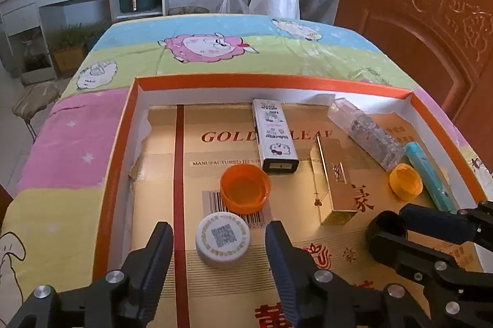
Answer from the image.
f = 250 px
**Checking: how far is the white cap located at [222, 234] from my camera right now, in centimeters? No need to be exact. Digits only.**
13

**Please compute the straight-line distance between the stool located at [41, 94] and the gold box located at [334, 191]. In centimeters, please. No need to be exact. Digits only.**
119

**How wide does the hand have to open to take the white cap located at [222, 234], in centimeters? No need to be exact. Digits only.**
3

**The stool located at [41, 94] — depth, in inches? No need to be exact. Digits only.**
35

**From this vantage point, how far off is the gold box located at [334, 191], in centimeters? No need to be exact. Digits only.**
14

